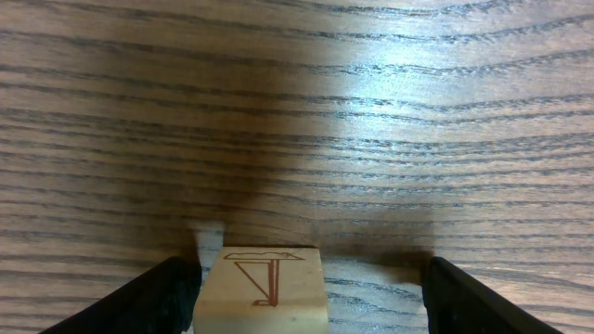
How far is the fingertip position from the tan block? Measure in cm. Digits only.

2.4

